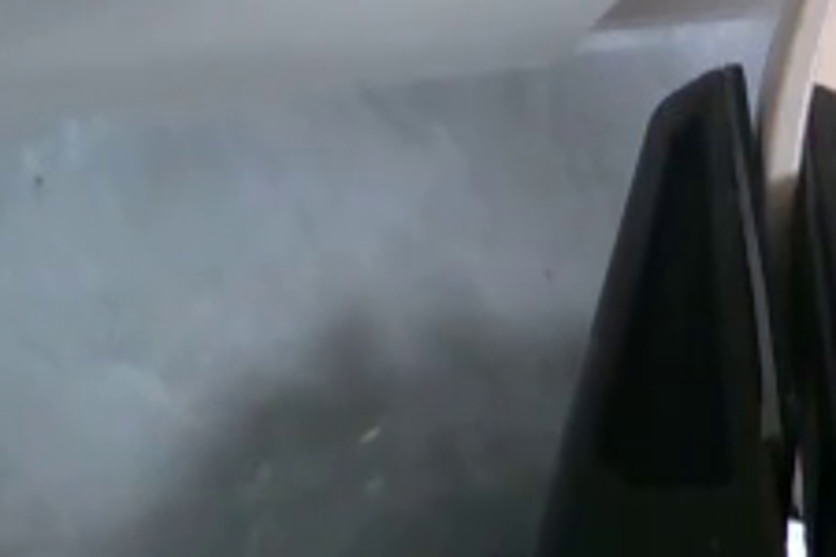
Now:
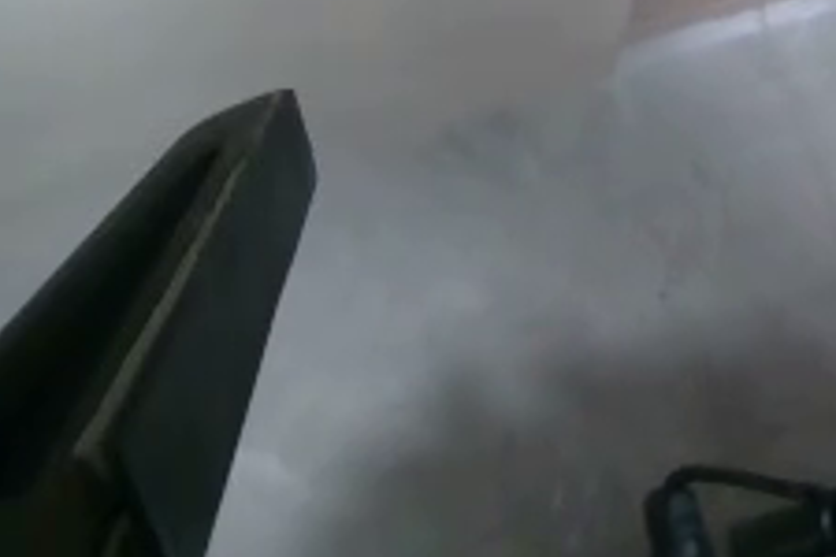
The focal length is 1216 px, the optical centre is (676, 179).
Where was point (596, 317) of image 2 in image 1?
[486, 284]
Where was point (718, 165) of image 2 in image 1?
[615, 160]
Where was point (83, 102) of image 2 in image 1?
[121, 8]
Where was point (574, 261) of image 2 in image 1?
[472, 229]
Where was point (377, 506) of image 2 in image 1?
[252, 439]
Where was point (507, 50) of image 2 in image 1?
[487, 25]
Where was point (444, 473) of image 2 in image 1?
[322, 414]
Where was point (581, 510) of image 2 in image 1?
[448, 464]
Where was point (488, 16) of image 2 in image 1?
out of view
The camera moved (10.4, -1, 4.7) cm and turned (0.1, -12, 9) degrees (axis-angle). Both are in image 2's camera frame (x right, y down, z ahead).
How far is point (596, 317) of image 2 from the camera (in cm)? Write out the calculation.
In image 1: (486, 284)
Lens distortion: small
Corrected for the turn = (486, 284) rotated by (-0.1, 12, -9) degrees = (760, 293)
Shift in x = 760 - 596 = 164 px
Pixels from centre = 760 - 676 = 84 px
Depth = (focal length × move right - pixels from centre × move ahead) / shift = (1216 × 10.4 - 84 × 4.7) / 164 = (12646.4 - 394.8) / 164 = 12251.6 / 164 = 74.7 cm
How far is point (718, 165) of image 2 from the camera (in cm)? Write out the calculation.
In image 1: (615, 160)
Lens distortion: small
Corrected for the turn = (615, 160) rotated by (-0.1, 12, -9) degrees = (868, 152)
Shift in x = 868 - 718 = 150 px
Pixels from centre = 868 - 676 = 192 px
Depth = (focal length × move right - pixels from centre × move ahead) / shift = (1216 × 10.4 - 192 × 4.7) / 150 = (12646.4 - 902.4) / 150 = 11744 / 150 = 78.3 cm
